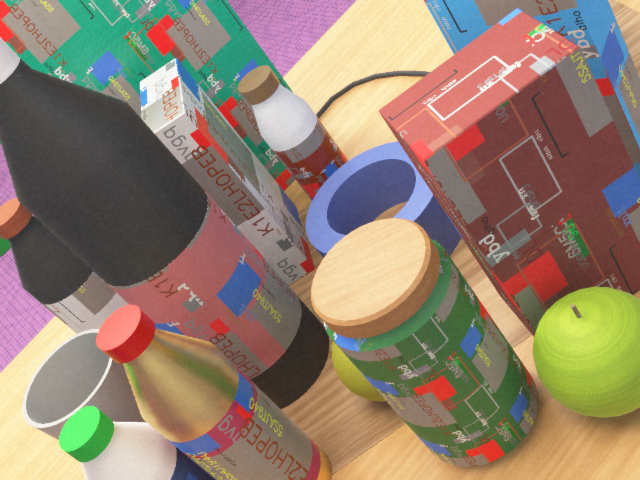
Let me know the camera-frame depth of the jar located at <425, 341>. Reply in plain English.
The distance from the camera to the jar located at <425, 341> is 45.1 cm.
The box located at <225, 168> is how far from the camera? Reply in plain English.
The image puts the box located at <225, 168> at a depth of 65.8 cm.
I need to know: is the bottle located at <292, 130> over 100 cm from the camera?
No
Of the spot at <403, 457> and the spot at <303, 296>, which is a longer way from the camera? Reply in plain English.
Of the spot at <403, 457> and the spot at <303, 296>, the one with the larger depth is the spot at <303, 296>.
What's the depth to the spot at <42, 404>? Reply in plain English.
The spot at <42, 404> lies at roughly 64.2 cm from the camera.
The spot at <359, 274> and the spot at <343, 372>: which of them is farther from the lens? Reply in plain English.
In this photo, of the spot at <359, 274> and the spot at <343, 372>, the more distant one is the spot at <343, 372>.
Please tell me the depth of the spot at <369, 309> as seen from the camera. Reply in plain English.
The z-distance from the camera to the spot at <369, 309> is 44.3 cm.
